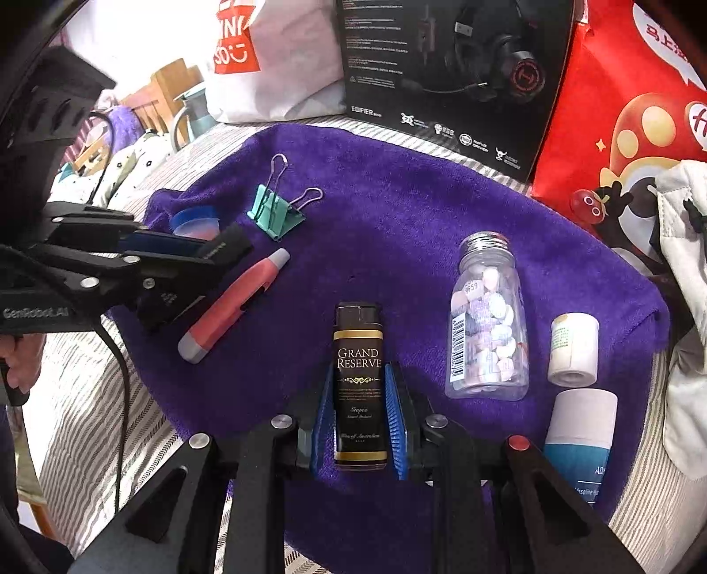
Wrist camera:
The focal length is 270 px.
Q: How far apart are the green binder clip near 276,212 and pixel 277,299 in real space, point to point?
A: It comes to 60 millimeters.
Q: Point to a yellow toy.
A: I can't answer that: there isn't a yellow toy in the photo.
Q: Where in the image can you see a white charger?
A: I don't see the white charger anywhere in the frame.
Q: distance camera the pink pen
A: About 141 millimeters.
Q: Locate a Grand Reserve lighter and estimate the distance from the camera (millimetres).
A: 358,379, 116 millimeters
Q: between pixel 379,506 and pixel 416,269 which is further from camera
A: Pixel 416,269, by depth.
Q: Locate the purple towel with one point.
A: 397,207
